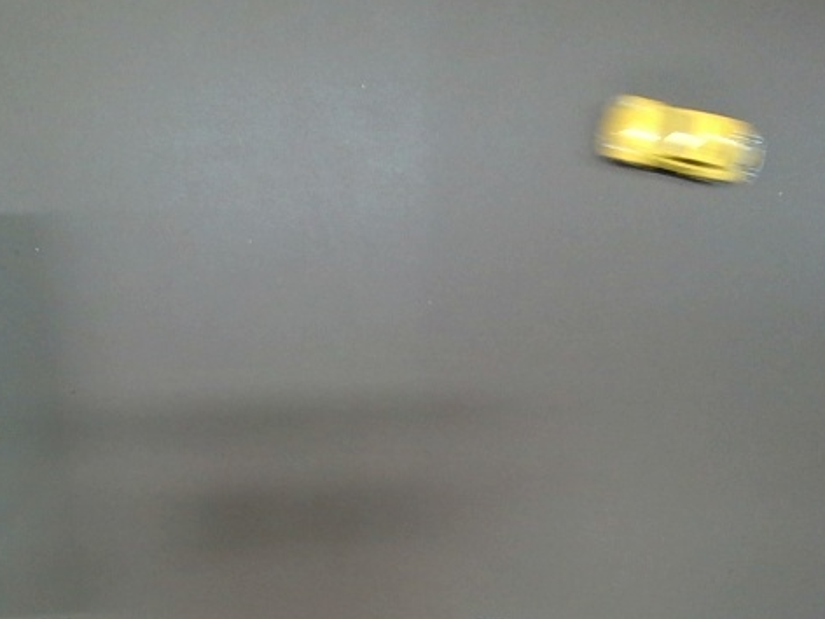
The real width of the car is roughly 4.9 cm.
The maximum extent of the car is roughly 13.7 cm.
